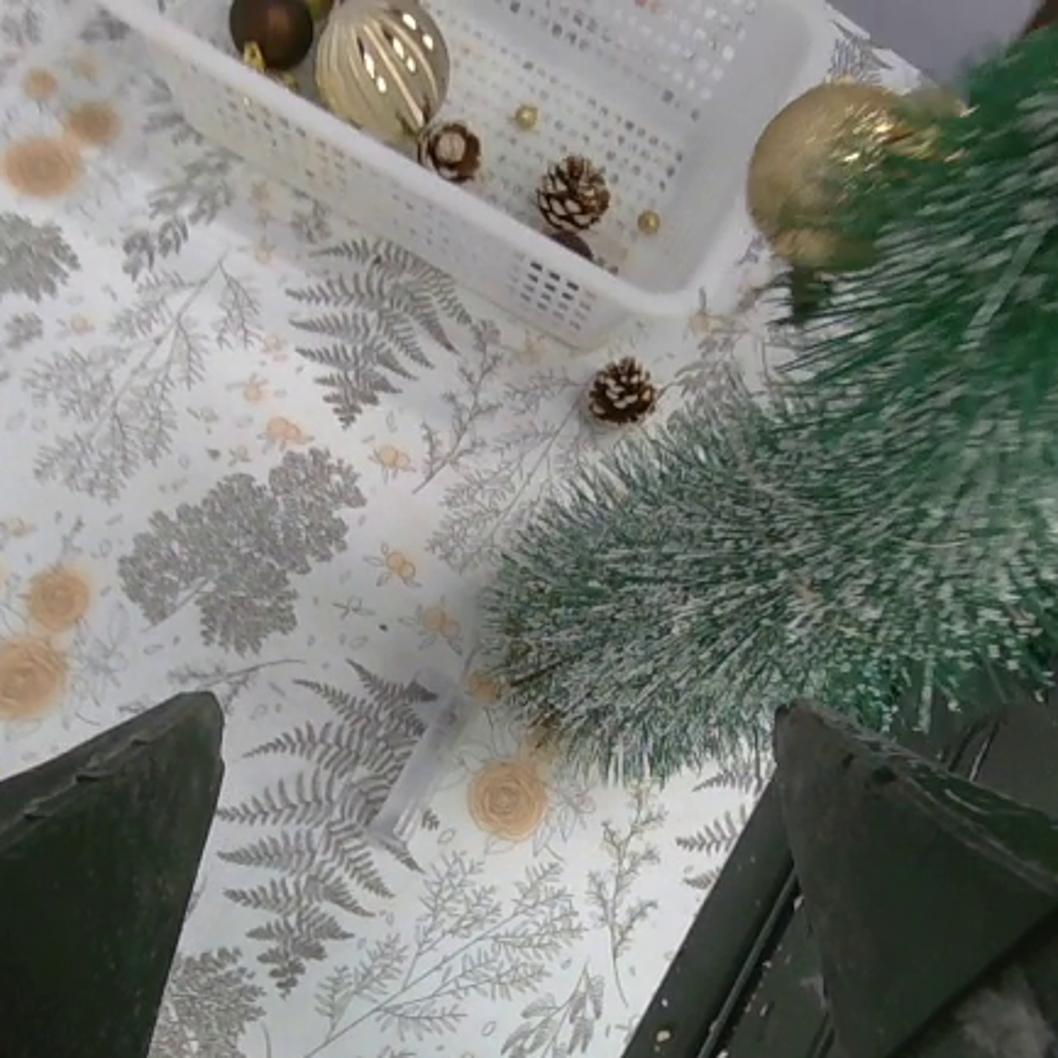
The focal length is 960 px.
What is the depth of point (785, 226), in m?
0.197
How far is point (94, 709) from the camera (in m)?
0.445
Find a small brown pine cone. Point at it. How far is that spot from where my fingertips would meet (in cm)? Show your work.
Where the fingertips would meet: pixel (492, 719), depth ≈ 14.9 cm
Small brown pine cone: pixel (448, 147), depth ≈ 54.6 cm
Forward = object depth − fingertip depth = 54.6 − 14.9 = 39.7 cm
Right of the fingertips ≈ -3.0 cm
Down from the fingertips ≈ -27.7 cm
Total distance = √(forward² + right² + down²) = √(39.7² + (-3.0)² + (-27.7)²) = 48.5 cm
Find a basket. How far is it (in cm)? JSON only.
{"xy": [660, 91], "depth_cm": 62.7}
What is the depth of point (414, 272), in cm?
55.8
